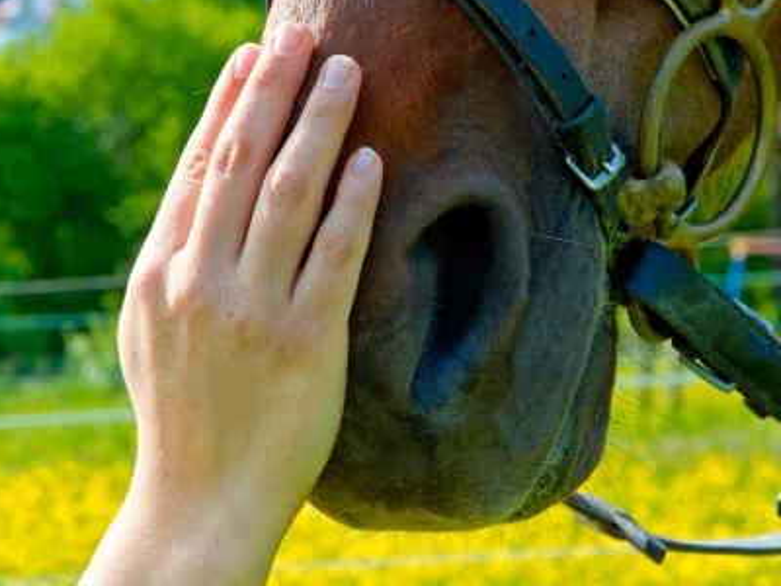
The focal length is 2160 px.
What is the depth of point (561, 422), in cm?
76.8
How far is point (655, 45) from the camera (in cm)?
80.4
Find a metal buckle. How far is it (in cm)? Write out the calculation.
Location: (606, 170)
Opposite edges: (576, 174), (627, 161)
Apparent size = sqrt((627 - 576)^2 + (174 - 161)^2) = 53 px
Physical size ≈ 1.9 cm
Distance from the camera = focal length * physical size / apparent size = 2160 * 1.9 / 53 = 77.4 cm
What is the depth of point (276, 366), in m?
0.736
